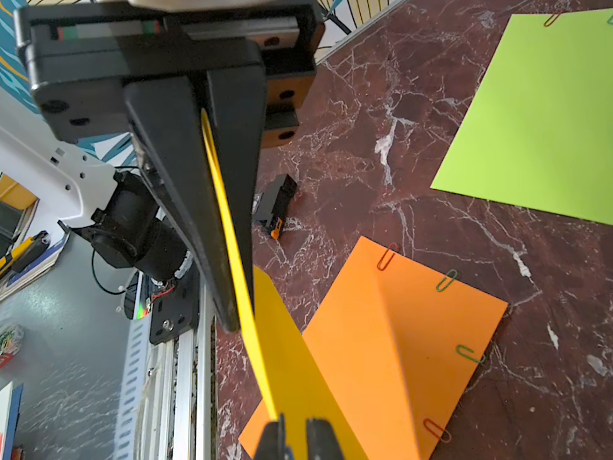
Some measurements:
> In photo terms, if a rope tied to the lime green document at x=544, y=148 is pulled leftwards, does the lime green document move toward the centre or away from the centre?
toward the centre
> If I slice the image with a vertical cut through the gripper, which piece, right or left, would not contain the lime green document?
left
